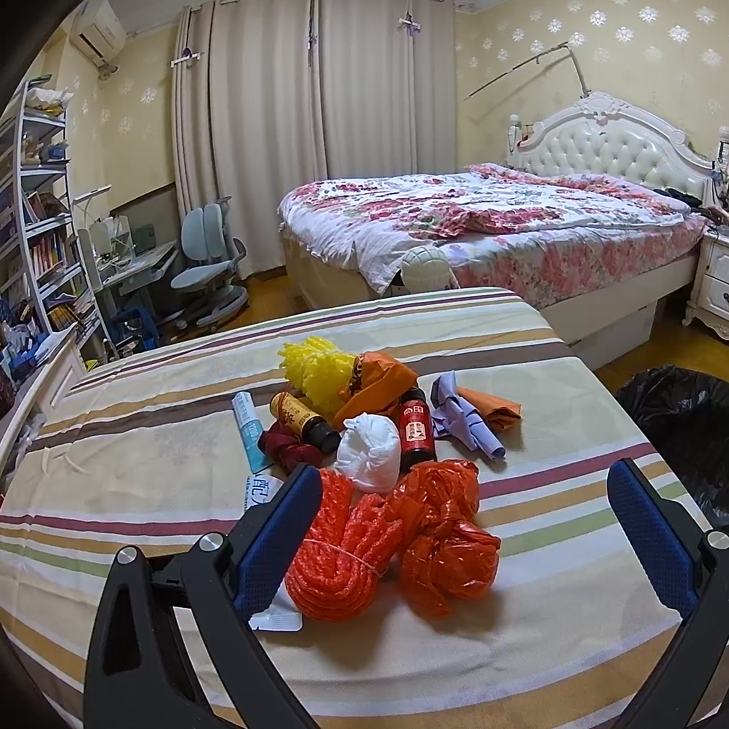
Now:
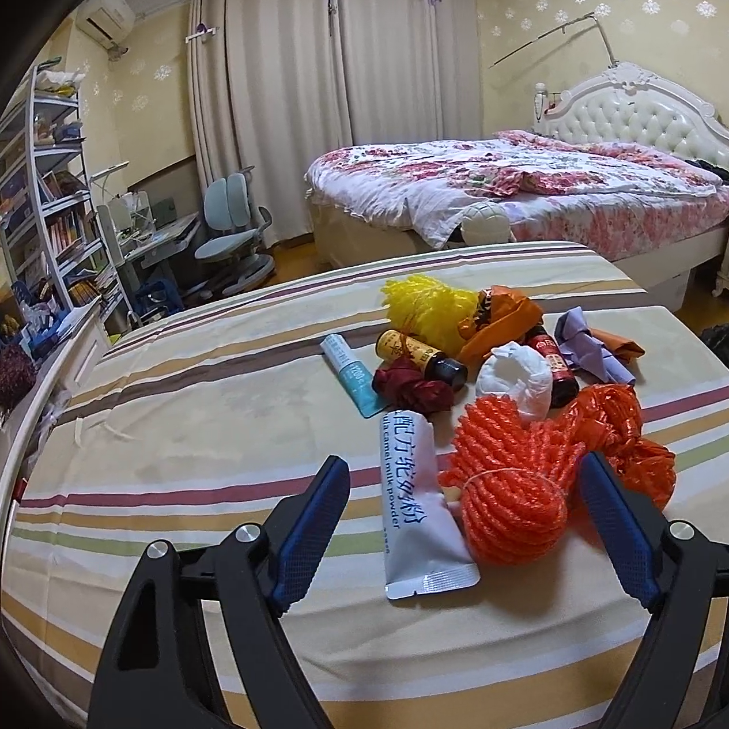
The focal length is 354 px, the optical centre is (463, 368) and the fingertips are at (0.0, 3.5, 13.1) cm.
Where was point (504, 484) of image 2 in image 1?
[303, 553]
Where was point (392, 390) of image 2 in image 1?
[269, 451]
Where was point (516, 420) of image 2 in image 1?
[337, 494]
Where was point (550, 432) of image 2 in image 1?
[366, 508]
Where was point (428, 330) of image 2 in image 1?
[311, 394]
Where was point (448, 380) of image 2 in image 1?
[317, 444]
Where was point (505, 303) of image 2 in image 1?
[374, 371]
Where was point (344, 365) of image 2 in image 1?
[245, 423]
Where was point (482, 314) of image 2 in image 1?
[355, 380]
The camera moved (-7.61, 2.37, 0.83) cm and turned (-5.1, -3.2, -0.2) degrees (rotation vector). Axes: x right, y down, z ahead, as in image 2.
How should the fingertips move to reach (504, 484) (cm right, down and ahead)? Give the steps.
Match in image 1: (303, 553)
Lens distortion: too large to triangulate
Depth ≈ 12.8 cm
Right of the camera = (x − centre x) × depth / focal length = (504 − 463) × 12.8 / 354 = 1.5 cm
Down from the camera = (y − centre y) × depth / focal length = (484 − 368) × 12.8 / 354 = 4.2 cm
From the fingertips = (right, down, depth) − fingertips = (1.5, 4.2, 12.8) − (0.0, 3.5, 13.1) = (1.5, 0.7, -0.3) cm
Is that point where the fingertips would close? yes
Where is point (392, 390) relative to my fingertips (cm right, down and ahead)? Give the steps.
Match in image 1: (269, 451)
Lens distortion: too large to triangulate
Depth ≈ 21.2 cm
Right of the camera = (x − centre x) × depth / focal length = (392 − 463) × 21.2 / 354 = -4.3 cm
Down from the camera = (y − centre y) × depth / focal length = (390 − 368) × 21.2 / 354 = 1.3 cm
From the fingertips = (right, down, depth) − fingertips = (-4.3, 1.3, 21.2) − (0.0, 3.5, 13.1) = (-4.3, -2.2, 8.1) cm
Is that point where the fingertips would close? no
